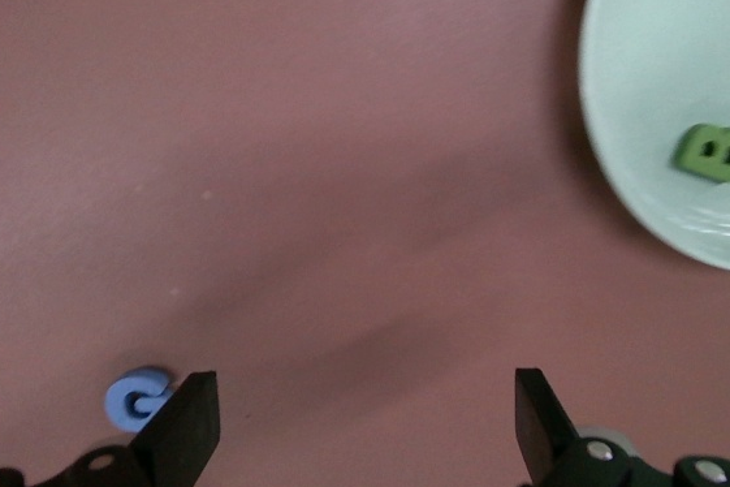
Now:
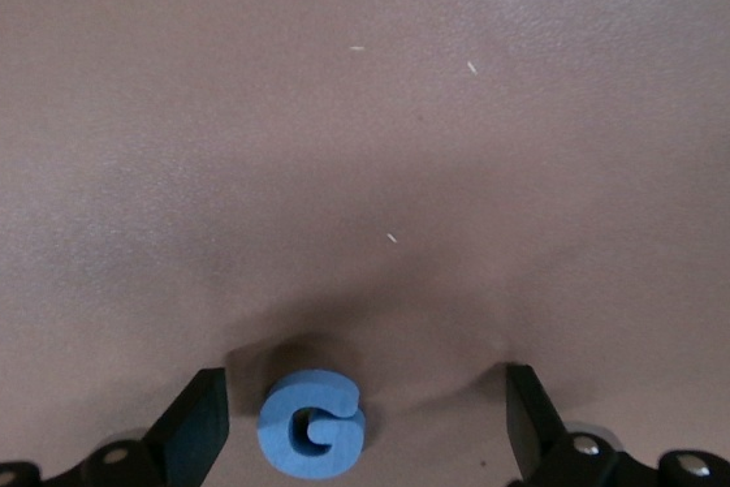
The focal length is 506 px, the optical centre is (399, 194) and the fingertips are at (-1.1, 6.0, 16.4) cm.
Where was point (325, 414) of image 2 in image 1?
[144, 395]
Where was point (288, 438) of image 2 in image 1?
[123, 408]
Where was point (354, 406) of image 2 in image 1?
[162, 389]
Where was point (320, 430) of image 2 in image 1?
[142, 404]
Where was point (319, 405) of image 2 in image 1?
[140, 390]
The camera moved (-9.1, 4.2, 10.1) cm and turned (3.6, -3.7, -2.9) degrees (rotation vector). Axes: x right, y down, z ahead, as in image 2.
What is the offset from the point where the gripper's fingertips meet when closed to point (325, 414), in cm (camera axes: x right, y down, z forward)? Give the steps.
Same point in image 1: (144, 395)
Lens distortion: small
Without the rotation = (144, 395) rotated by (-3.6, 3.7, 2.9) degrees = (167, 413)
Disparity in x = 167 − 325 = -158 px
Pixels from centre = 167 − 399 = -232 px
Depth = (focal length × move right − pixels from centre × move ahead) / disparity = (506 × (-9.1) − (-232) × 10.1) / (-158) = (-4604.6 − (-2343.2)) / (-158) = -2261.4 / (-158) = 14.3 cm
Right of the camera = (x − centre x) × depth / focal length = (325 − 399) × 14.3 / 506 = -2.1 cm
Down from the camera = (y − centre y) × depth / focal length = (414 − 194) × 14.3 / 506 = 6.2 cm
From the fingertips = (right, down, depth) − fingertips = (-2.1, 6.2, 14.3) − (-1.1, 6.0, 16.4) = (-1.0, 0.2, -2.1) cm
Would closing now pinch that exact spot? yes
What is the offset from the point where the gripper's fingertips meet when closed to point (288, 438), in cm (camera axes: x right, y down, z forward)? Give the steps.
Same point in image 1: (123, 408)
Lens distortion: small
Without the rotation = (123, 408) rotated by (-3.6, 3.7, 2.9) degrees = (146, 425)
Disparity in x = 146 − 288 = -142 px
Pixels from centre = 146 − 399 = -253 px
Depth = (focal length × move right − pixels from centre × move ahead) / disparity = (506 × (-9.1) − (-253) × 10.1) / (-142) = (-4604.6 − (-2555.3)) / (-142) = -2049.3 / (-142) = 14.4 cm
Right of the camera = (x − centre x) × depth / focal length = (288 − 399) × 14.4 / 506 = -3.2 cm
Down from the camera = (y − centre y) × depth / focal length = (438 − 194) × 14.4 / 506 = 6.9 cm
From the fingertips = (right, down, depth) − fingertips = (-3.2, 6.9, 14.4) − (-1.1, 6.0, 16.4) = (-2.1, 0.9, -2.0) cm
Would closing now pinch that exact spot? maybe
